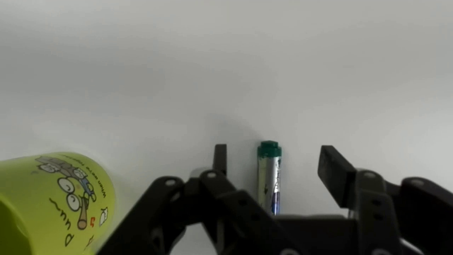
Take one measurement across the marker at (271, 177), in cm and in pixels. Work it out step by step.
Actual span: about 1.8 cm
Endpoints: (257, 177), (280, 177)
Span in the image = 280 - 257 = 23 px
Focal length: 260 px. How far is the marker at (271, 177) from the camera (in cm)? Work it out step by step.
Distance = focal length * actual span / span in the image = 260 * 1.8 / 23 = 20.3 cm
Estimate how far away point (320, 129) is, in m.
0.22
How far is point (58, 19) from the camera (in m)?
0.21
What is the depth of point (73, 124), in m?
0.21
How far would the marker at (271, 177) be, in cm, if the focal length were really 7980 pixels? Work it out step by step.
Distance = focal length * actual span / span in the image = 7980 * 1.8 / 23 = 624.5 cm
